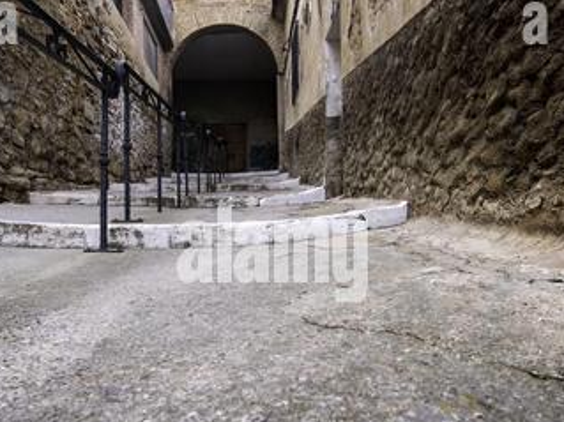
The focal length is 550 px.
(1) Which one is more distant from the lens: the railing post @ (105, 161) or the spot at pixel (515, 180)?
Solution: the railing post @ (105, 161)
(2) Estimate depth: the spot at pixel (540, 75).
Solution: approx. 221 cm
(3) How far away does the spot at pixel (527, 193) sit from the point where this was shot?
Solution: approx. 226 cm
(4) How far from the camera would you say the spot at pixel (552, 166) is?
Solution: approx. 217 cm
